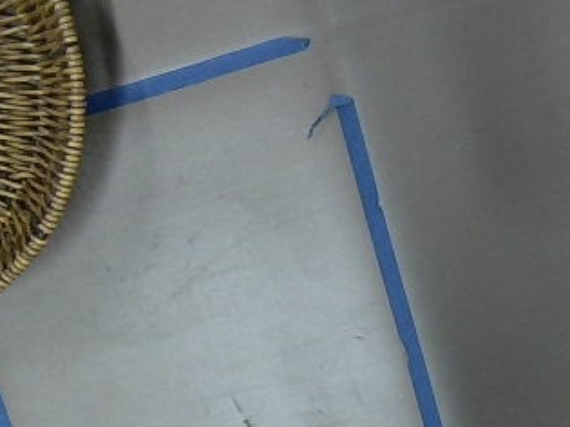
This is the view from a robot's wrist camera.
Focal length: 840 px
How far is point column 569, row 266 from me, looking through this camera?
Options: 43.4 centimeters | 28.4 centimeters
=> 43.4 centimeters
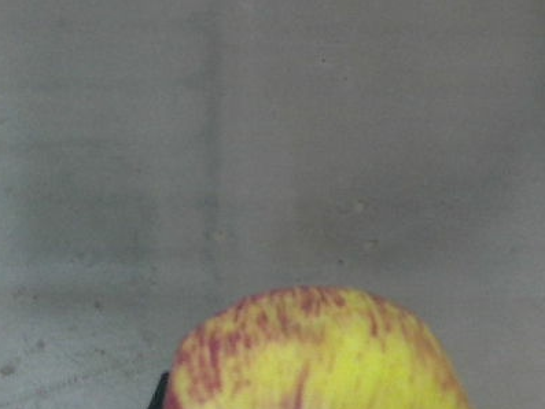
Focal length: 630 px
How far is point column 419, row 299 from me, looking through this camera?
Options: 22.7 centimeters | 39.7 centimeters
=> 22.7 centimeters
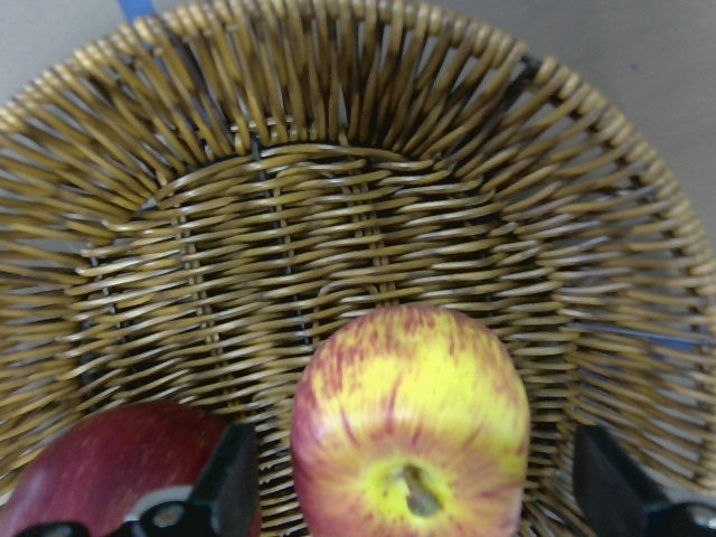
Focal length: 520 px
How far is point column 361, row 173 from me, looking through this camera?
Options: 7.6 centimeters | 16.4 centimeters
=> 16.4 centimeters
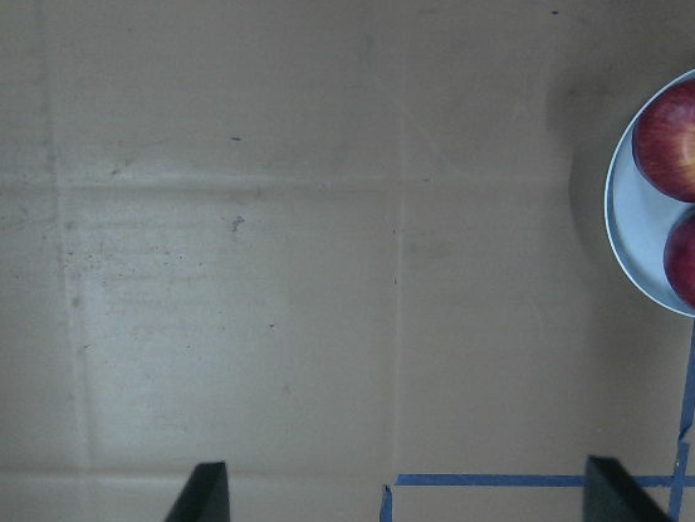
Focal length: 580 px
How far is point column 480, row 142 from me, looking through this camera?
Options: 41.3 centimeters | 82.1 centimeters
=> 41.3 centimeters
